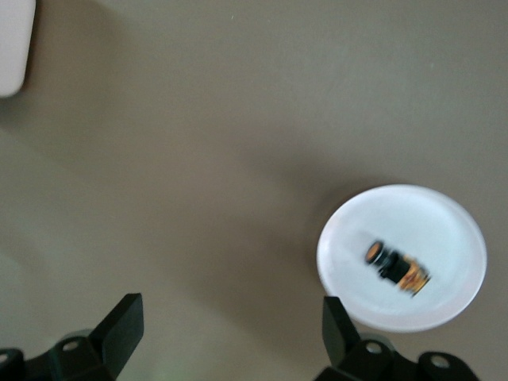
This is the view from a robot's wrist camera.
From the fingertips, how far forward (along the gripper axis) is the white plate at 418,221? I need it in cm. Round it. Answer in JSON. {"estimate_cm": 20}
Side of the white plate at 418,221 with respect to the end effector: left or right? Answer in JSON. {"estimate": "right"}
